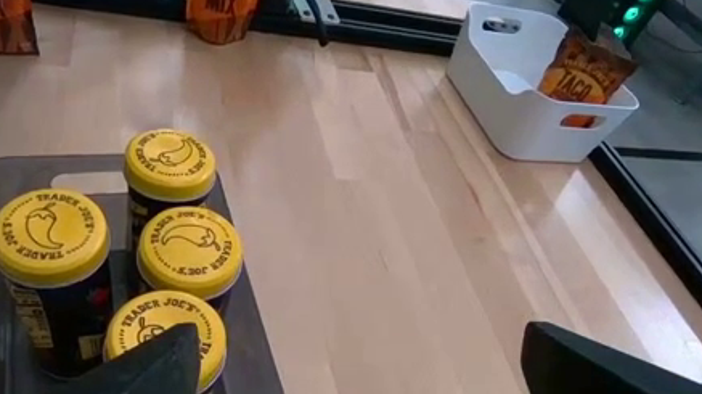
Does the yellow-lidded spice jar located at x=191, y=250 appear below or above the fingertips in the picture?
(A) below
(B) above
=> (B)
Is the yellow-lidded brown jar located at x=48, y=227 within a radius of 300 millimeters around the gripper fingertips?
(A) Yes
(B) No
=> (A)
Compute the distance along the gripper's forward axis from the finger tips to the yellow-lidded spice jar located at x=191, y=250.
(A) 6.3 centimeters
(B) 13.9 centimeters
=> (B)
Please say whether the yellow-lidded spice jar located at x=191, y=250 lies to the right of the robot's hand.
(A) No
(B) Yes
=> (A)
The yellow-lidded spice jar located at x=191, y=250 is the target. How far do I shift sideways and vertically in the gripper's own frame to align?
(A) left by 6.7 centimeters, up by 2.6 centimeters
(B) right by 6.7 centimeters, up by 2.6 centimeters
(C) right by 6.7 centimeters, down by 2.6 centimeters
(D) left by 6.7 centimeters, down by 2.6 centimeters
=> (D)
